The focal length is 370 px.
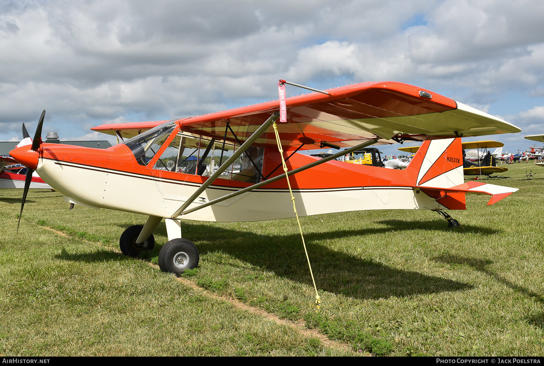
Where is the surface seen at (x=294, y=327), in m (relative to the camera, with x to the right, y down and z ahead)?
(0.22, 1.43, 3.66)

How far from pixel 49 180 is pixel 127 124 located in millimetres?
4081

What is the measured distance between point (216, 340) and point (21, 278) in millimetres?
3412

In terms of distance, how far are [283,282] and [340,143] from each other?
9.08 ft

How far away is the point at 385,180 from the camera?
26.7 ft

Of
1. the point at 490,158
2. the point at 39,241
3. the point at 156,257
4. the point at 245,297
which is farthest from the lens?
the point at 490,158

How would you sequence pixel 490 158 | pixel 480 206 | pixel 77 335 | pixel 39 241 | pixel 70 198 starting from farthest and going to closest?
1. pixel 490 158
2. pixel 480 206
3. pixel 39 241
4. pixel 70 198
5. pixel 77 335

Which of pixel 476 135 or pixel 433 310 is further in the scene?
pixel 476 135

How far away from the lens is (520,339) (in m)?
3.23

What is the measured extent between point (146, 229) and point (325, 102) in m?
3.99

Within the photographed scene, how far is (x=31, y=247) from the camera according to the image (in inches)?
293

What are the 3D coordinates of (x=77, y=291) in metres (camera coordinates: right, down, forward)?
(-2.39, 1.33, 4.56)

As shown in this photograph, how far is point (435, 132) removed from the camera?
4.69 m

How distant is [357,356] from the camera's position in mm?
3084

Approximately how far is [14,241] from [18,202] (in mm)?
12185

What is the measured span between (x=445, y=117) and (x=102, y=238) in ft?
23.9

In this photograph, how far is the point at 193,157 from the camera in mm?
6195

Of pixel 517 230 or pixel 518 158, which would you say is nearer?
pixel 517 230

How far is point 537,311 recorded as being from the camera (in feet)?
12.6

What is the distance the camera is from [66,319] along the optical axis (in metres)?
3.79

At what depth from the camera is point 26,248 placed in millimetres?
7297

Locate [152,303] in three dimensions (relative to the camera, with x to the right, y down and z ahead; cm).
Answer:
(-136, 137, 423)

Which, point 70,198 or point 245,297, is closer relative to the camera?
point 245,297
